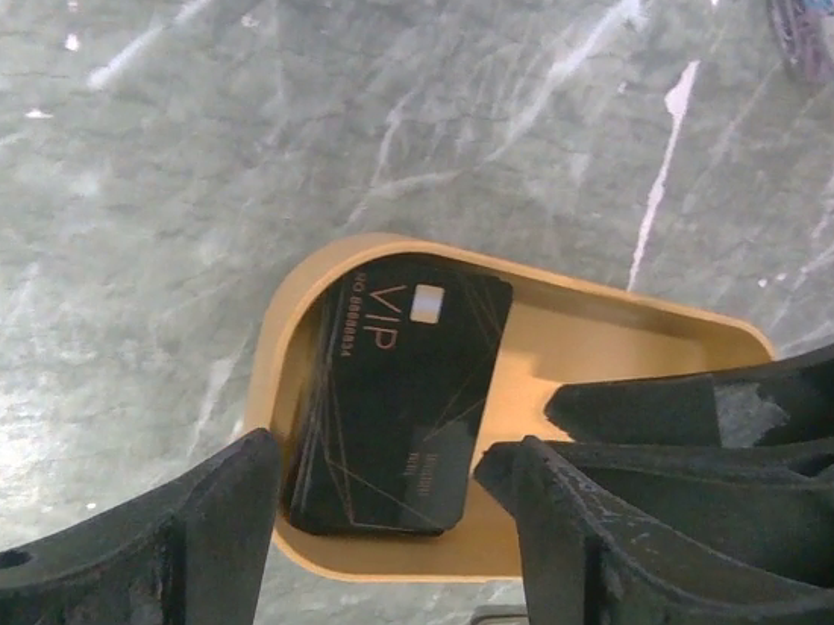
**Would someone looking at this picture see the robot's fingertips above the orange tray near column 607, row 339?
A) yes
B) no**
B

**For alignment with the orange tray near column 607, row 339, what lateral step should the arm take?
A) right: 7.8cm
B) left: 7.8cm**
A

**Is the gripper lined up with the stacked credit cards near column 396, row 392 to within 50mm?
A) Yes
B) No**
A

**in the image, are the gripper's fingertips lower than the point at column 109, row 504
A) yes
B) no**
B

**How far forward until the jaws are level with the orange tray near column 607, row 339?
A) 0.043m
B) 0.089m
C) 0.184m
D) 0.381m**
B

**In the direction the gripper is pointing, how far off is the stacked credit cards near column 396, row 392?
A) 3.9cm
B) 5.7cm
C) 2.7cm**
A

